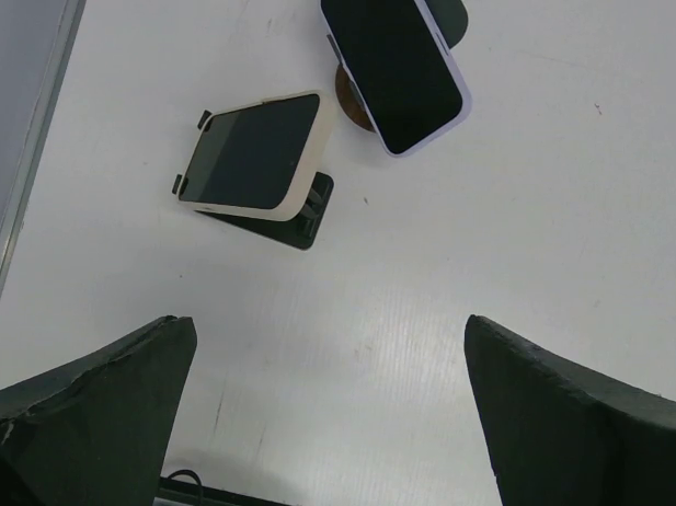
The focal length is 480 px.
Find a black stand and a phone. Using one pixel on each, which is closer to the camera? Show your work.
Black stand: pixel (294, 232), depth ≈ 41.3 cm
Phone: pixel (387, 38), depth ≈ 34.8 cm
Compare the depths: 34.8 < 41.3
Closer to the camera: phone
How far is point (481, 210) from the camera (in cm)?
43.2
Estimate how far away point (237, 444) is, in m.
0.41
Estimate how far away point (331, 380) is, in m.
0.41
